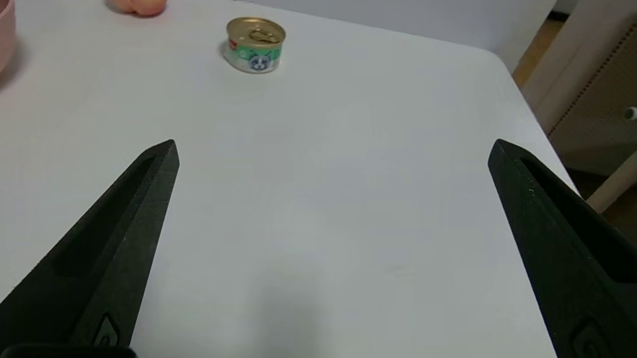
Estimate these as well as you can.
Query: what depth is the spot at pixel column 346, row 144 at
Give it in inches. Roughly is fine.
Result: The depth is 16in.
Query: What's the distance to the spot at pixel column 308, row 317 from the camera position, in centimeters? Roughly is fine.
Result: The depth is 27cm.
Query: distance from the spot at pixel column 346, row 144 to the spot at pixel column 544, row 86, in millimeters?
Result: Around 1410mm.
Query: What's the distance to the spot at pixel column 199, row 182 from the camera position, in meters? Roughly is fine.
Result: It's 0.33m away.
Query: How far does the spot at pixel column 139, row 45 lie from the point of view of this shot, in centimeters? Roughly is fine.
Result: Looks like 45cm.
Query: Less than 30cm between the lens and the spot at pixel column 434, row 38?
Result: no
